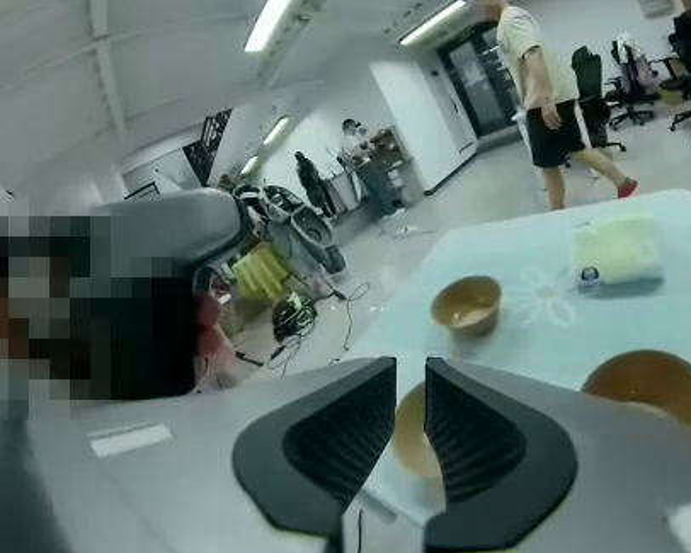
Question: Depth order question: does the point at (545, 84) come after the point at (494, 189) going away from the camera?
A) Yes
B) No
Answer: B

Question: Give me the depth of the point at (365, 84).
A) 5.5 feet
B) 40.2 feet
C) 10.7 feet
D) 20.7 feet
Answer: C

Question: Can you measure the point at (399, 153) to the point at (593, 99)?
A) 15.9 feet
B) 9.0 feet
Answer: B

Question: What distance separates the point at (494, 189) from the point at (365, 84)?
A) 8.5 feet
B) 16.1 feet
C) 4.4 feet
D) 30.7 feet
Answer: A

Question: How far would I have to move to get from the point at (380, 344) to the point at (356, 285) in a straight line?
A) 19.3 feet
B) 3.9 feet
C) 11.3 feet
D) 6.6 feet
Answer: D

